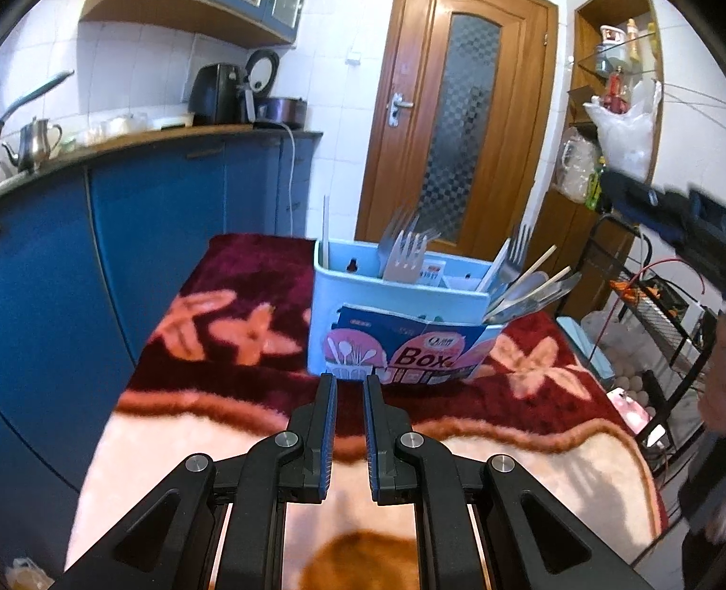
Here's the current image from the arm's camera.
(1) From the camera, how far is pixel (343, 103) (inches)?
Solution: 50.3
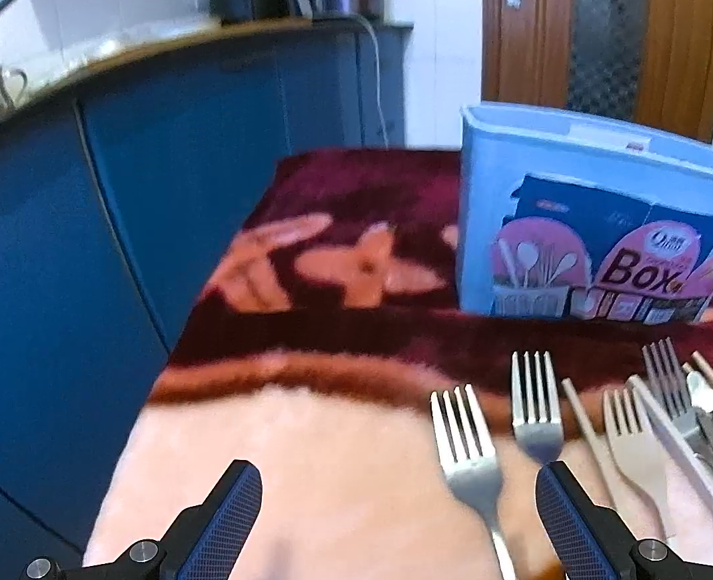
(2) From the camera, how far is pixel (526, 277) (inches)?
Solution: 8.1
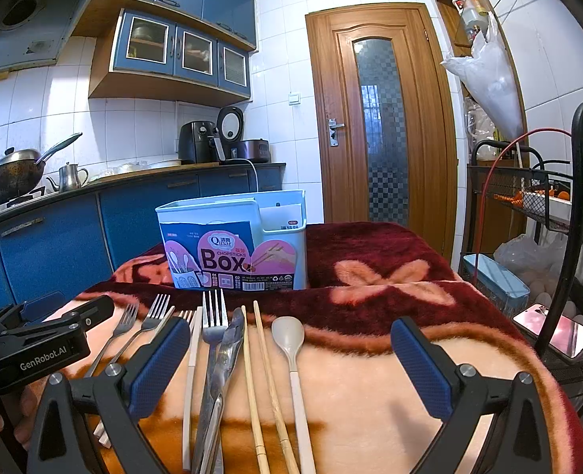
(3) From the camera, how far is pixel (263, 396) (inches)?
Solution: 5.3
